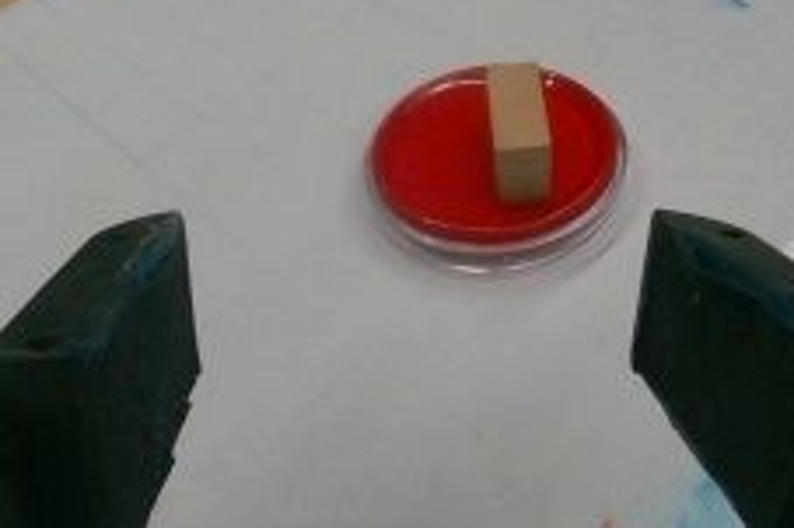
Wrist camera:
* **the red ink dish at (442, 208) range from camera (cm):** 22.5
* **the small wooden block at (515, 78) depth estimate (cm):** 21.7
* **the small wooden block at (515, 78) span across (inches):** 0.6
